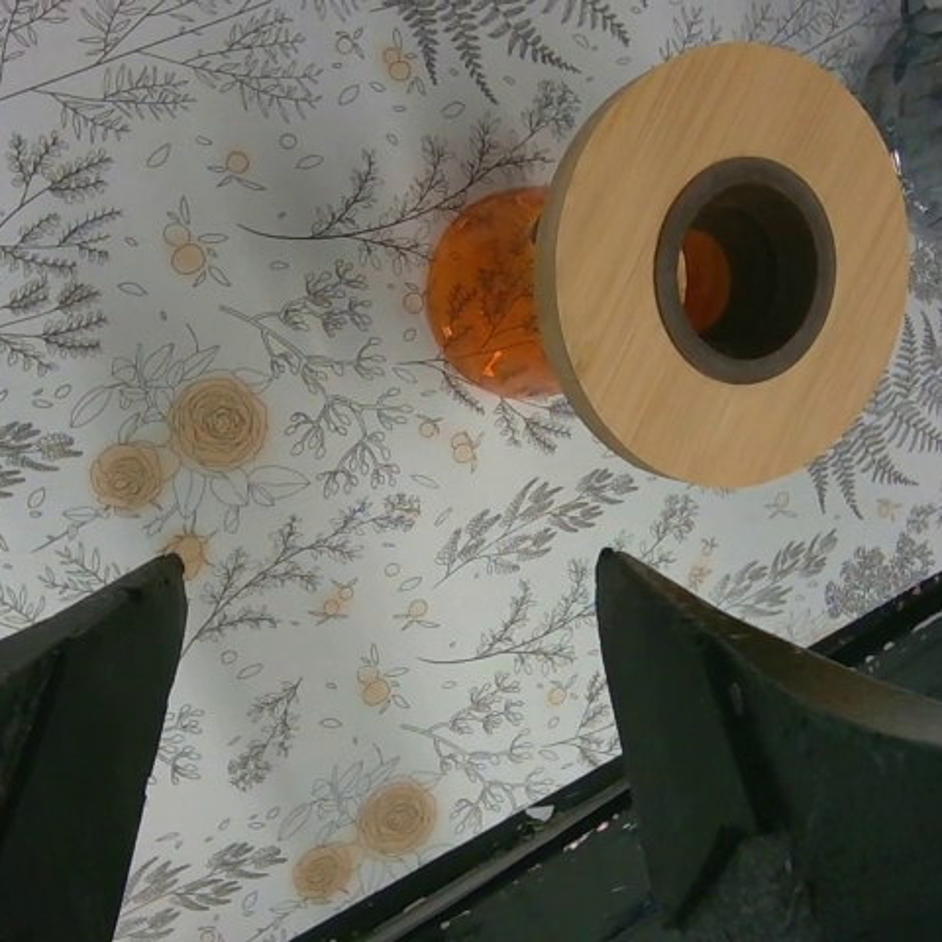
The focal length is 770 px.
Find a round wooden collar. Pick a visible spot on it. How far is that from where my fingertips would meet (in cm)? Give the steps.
Where the fingertips would meet: pixel (387, 575), depth ≈ 14.9 cm
Round wooden collar: pixel (742, 146), depth ≈ 20.5 cm
Forward = object depth − fingertip depth = 20.5 − 14.9 = 5.6 cm
Right of the fingertips ≈ 9.4 cm
Down from the fingertips ≈ -10.7 cm
Straight-line distance = √(forward² + right² + down²) = √(5.6² + 9.4² + (-10.7)²) = 15.3 cm
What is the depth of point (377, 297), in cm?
32.4
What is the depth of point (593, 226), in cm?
19.4
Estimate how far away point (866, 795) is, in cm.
6.4
